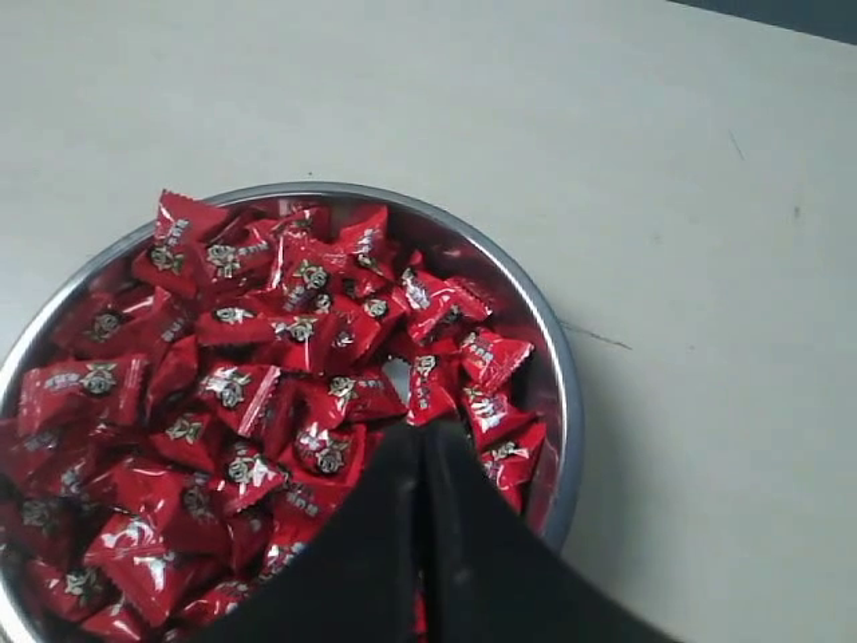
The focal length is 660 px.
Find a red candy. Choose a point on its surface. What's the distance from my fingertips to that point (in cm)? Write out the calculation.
Where the fingertips would meet: at (423, 468), depth: about 12.0 cm
Red candy: at (67, 391), depth: about 25.0 cm
Forward = object depth - fingertip depth = 25.0 - 12.0 = 13.0 cm
Right of the fingertips: about -13.4 cm
Down from the fingertips: about 0.5 cm
Distance = sqrt(forward^2 + right^2 + down^2) = sqrt(13.0^2 + (-13.4)^2 + 0.5^2) = 18.7 cm
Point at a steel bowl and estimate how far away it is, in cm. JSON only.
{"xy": [453, 247], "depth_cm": 31.3}
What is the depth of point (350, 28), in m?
0.466
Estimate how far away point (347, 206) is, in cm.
32.6
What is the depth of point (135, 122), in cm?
40.8
